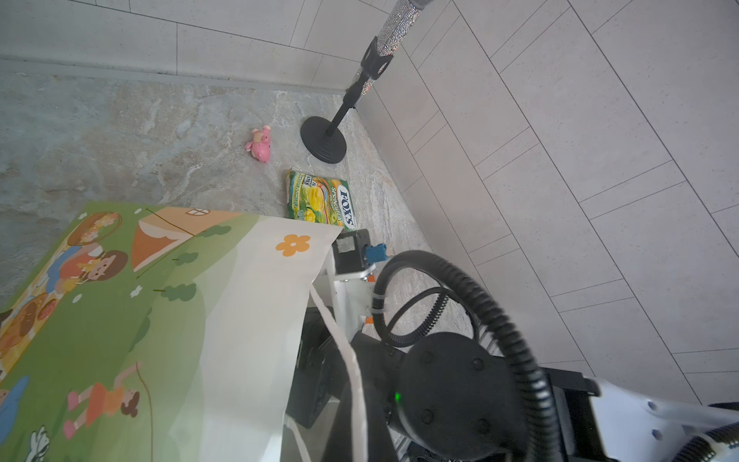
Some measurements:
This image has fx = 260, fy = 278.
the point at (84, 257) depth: 210 millimetres
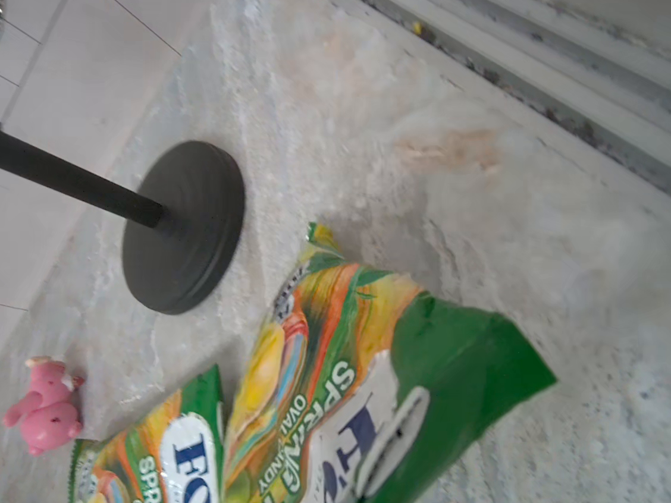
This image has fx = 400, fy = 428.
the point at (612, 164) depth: 158 millimetres
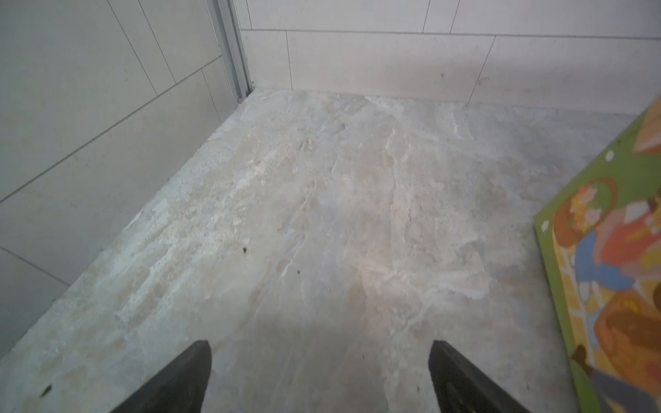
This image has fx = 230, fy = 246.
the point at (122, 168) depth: 256 millimetres
